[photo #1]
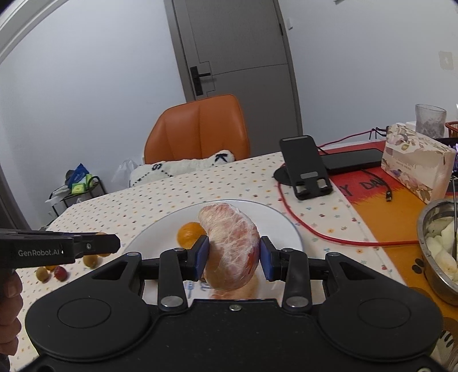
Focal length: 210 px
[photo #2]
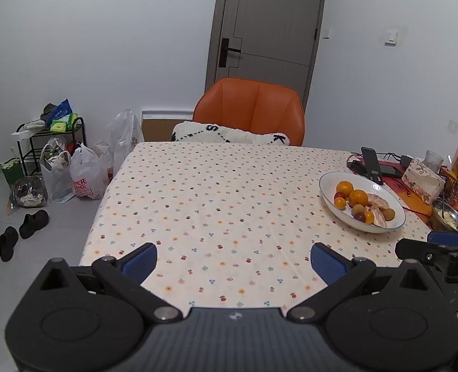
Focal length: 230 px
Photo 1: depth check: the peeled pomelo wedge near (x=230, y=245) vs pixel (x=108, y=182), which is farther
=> Pixel (x=108, y=182)
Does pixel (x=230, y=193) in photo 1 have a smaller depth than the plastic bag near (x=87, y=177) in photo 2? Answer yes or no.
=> Yes
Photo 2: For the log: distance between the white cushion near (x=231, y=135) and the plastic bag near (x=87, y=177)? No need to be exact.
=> 1046 millimeters
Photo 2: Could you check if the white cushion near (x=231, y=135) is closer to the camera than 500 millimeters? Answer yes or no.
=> No
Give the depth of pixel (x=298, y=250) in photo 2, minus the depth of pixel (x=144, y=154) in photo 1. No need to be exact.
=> -507 millimeters
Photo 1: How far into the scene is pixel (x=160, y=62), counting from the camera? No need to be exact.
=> 1379 millimeters
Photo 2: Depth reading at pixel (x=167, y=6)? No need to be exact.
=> 1297 millimeters
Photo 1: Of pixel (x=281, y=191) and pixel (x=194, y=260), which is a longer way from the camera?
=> Pixel (x=281, y=191)
